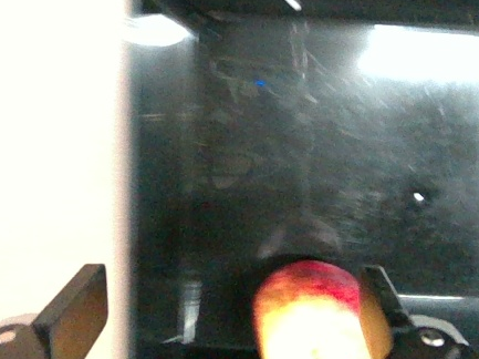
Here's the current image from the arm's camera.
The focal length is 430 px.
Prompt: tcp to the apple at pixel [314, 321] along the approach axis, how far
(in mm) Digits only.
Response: 50

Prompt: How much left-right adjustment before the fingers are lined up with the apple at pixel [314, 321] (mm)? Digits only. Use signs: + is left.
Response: -38

